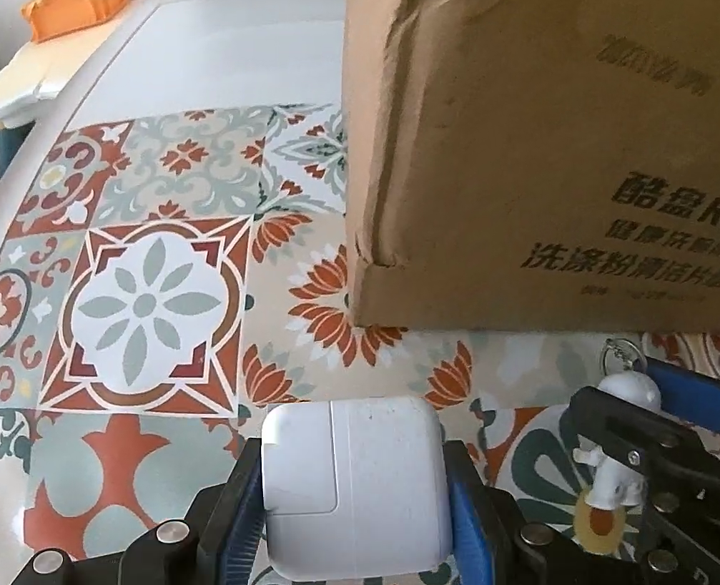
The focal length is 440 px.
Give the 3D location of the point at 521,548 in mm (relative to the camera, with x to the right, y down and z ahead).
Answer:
(31, 48, 69)

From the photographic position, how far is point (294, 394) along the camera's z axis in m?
0.16

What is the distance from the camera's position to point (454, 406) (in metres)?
0.16

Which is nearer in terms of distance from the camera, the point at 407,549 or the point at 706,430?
the point at 407,549

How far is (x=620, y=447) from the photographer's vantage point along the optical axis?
0.363ft

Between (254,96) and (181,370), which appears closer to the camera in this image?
(181,370)

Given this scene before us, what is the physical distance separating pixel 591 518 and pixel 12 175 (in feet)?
1.22

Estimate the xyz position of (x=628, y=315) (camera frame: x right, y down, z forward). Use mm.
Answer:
(118, 7, 167)

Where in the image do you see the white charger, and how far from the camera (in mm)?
(352,486), 90 mm

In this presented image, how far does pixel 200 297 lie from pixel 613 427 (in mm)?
164

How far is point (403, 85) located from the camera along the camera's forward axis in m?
0.08

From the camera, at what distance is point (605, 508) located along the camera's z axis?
0.13 metres

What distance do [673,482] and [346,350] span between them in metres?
0.12

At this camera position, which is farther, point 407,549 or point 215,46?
point 215,46

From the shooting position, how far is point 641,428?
0.11 meters

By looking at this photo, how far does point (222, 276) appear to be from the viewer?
18.5 centimetres

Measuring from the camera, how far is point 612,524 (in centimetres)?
13.5

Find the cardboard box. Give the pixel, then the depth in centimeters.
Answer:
(573,140), 9.0 centimeters

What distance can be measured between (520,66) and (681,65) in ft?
0.13
